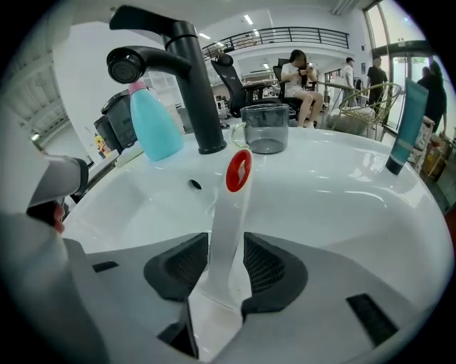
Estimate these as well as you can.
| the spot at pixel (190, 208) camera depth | 7.0 inches |
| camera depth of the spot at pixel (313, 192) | 3.2 inches |
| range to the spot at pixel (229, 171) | 3.8 inches |
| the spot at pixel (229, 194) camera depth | 3.5 inches |
